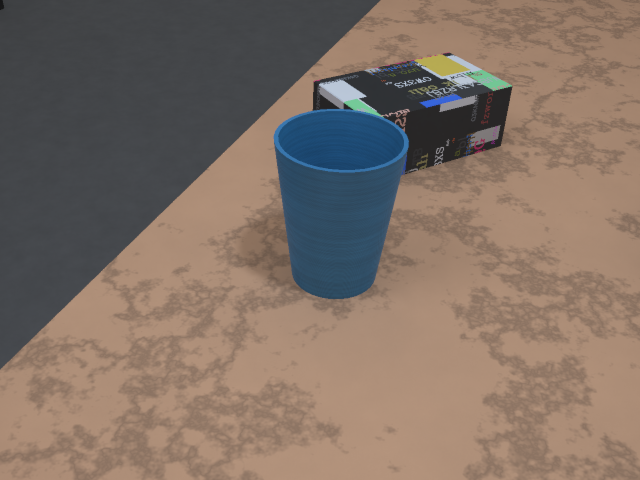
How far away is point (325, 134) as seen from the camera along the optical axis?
0.531 metres

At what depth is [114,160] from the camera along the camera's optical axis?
220.5cm

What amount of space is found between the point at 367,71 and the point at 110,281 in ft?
1.055

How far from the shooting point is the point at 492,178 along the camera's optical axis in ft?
2.219

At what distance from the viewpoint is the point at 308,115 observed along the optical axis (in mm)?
519

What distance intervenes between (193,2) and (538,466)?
3.311m

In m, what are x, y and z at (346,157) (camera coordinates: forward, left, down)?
(0.540, -0.019, -0.060)

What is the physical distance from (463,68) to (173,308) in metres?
0.381

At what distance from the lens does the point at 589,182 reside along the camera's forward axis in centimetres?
67.6

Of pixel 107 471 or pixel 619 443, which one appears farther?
pixel 619 443

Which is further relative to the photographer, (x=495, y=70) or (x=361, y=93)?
(x=495, y=70)

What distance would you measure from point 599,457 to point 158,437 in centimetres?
25.2

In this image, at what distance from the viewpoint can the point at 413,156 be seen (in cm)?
67.0

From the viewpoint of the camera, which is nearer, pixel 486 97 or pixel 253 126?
pixel 486 97

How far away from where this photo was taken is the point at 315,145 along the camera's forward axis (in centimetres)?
53.2

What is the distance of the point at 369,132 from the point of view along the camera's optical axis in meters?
0.525

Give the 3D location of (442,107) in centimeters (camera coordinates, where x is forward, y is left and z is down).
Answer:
(65.7, -10.8, -11.7)
